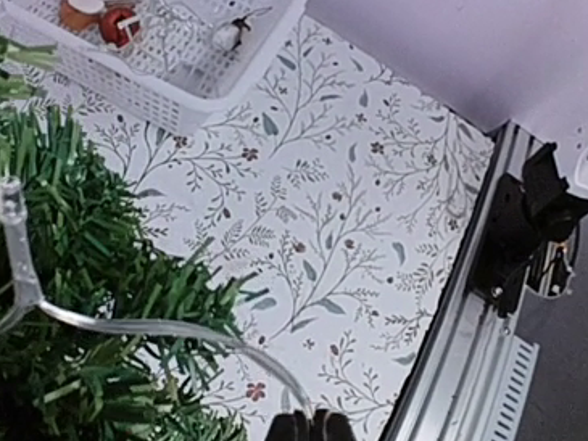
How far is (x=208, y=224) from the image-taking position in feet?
1.73

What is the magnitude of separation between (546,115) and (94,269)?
73.5 centimetres

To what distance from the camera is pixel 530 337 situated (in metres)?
0.59

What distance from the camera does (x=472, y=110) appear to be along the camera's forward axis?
2.619ft

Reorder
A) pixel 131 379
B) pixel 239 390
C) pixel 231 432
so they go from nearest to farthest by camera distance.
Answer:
pixel 131 379, pixel 231 432, pixel 239 390

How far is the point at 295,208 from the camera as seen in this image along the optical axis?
57.1 cm

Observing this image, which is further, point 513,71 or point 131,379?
point 513,71

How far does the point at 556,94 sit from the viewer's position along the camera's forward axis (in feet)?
2.32

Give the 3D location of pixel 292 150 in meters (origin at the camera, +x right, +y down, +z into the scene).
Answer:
(-0.002, -0.078, 0.607)

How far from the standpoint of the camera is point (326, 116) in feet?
2.13

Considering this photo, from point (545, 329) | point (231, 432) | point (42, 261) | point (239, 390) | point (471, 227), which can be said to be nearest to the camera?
point (42, 261)

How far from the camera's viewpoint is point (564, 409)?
55.5 cm

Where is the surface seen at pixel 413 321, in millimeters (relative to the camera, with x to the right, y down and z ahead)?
(121, 105, 551)

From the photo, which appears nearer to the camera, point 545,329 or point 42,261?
point 42,261

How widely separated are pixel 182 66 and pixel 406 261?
33.5 centimetres

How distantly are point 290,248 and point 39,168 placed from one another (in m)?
0.39

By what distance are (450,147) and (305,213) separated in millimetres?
249

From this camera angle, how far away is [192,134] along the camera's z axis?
0.56m

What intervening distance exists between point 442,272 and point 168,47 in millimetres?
409

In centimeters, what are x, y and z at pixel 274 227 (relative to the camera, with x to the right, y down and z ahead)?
(-1.9, 0.7, 55.2)

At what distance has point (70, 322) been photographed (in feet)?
0.47

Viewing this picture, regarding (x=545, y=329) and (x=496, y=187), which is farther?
(x=496, y=187)

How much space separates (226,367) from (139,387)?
34.4 cm
